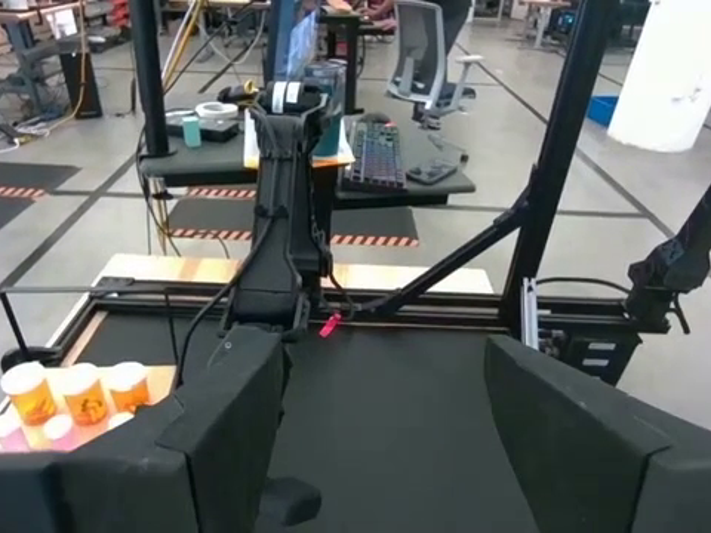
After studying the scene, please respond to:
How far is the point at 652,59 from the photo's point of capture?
11.706ft

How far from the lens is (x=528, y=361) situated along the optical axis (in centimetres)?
8.9

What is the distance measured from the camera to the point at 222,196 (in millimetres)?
2952

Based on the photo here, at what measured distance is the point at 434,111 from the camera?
3.342 metres

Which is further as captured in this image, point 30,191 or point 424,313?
point 30,191

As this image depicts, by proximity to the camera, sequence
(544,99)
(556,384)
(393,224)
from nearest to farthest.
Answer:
(556,384), (393,224), (544,99)

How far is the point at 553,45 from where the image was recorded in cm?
555.1

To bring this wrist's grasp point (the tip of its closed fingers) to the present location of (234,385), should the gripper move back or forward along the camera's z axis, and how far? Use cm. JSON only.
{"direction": "back", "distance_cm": 3.3}

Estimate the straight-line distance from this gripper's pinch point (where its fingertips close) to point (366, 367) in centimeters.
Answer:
64.5

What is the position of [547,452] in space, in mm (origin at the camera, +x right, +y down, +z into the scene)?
(32, 31, 81)

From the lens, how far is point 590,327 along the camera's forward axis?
83.0 cm

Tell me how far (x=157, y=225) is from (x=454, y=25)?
2.651 meters

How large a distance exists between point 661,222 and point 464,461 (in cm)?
291.3

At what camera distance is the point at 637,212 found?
302.1 cm

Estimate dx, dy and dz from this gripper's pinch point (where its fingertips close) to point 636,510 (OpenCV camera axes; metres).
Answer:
(0.028, 0.010, -0.049)

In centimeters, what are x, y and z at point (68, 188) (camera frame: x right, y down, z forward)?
(-182.1, -49.4, 298.6)

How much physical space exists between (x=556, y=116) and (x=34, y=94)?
13.793 ft

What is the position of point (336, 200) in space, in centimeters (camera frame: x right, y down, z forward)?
(-4.3, -15.0, 110.0)

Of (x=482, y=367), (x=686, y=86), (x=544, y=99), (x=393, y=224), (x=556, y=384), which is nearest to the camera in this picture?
(x=556, y=384)

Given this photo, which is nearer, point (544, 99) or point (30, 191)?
point (30, 191)

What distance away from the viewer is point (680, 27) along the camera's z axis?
341.1cm

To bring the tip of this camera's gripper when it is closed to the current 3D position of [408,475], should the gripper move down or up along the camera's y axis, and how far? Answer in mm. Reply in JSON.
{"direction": "down", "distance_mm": 238}

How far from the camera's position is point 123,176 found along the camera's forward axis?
3167 mm

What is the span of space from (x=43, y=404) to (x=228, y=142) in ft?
2.360

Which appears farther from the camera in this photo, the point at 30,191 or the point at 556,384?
the point at 30,191

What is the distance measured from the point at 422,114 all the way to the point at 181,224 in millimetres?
1829

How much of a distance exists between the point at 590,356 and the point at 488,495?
39.6 centimetres
